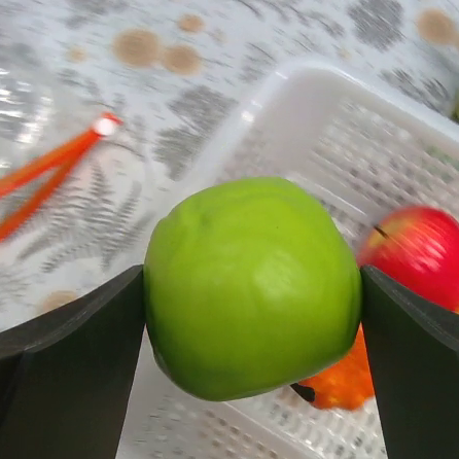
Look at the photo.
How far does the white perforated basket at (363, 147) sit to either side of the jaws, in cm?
right: 7.7
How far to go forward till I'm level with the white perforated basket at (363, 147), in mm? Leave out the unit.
148
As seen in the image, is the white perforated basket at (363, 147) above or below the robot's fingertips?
above
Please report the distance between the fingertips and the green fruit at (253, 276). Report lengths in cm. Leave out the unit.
3.9
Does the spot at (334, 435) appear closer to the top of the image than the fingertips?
no
